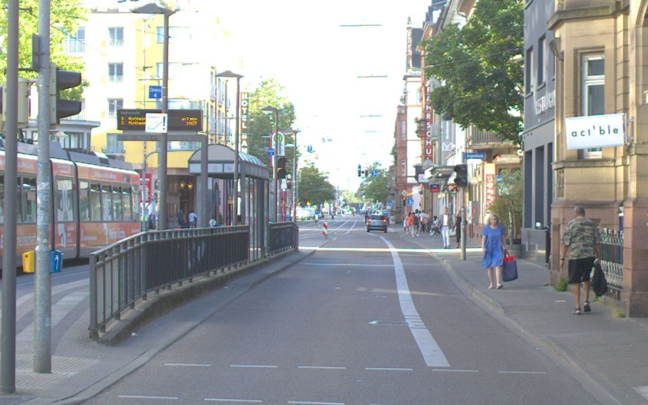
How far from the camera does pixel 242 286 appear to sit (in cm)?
3501

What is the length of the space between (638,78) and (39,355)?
59.6 ft

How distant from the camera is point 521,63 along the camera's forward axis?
62085mm

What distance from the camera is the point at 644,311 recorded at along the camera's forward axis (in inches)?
1029

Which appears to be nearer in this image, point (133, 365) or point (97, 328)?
point (133, 365)

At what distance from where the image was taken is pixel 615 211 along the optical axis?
33379 millimetres

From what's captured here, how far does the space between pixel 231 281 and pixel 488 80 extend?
2830 centimetres

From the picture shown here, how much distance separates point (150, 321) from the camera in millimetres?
21925

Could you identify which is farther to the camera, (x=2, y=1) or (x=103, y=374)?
(x=2, y=1)

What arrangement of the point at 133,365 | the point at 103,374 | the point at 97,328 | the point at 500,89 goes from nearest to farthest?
the point at 103,374 → the point at 133,365 → the point at 97,328 → the point at 500,89

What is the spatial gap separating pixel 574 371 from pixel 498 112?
42844mm

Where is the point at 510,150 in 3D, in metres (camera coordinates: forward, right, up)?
(67.80, 7.48, 2.08)

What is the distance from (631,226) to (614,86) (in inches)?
192

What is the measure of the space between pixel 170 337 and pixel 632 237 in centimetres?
1339

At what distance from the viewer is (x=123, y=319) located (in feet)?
67.1

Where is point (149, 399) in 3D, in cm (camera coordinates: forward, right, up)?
(1362, -140, -157)

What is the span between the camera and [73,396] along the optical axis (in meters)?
12.8

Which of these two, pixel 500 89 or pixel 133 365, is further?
pixel 500 89

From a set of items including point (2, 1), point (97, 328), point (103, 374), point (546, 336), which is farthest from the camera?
point (2, 1)

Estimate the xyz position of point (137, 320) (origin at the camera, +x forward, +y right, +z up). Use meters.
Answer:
(21.35, -2.34, -1.47)

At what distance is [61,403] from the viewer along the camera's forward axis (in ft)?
40.5

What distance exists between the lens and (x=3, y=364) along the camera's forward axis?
15920mm

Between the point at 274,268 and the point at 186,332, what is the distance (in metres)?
23.2
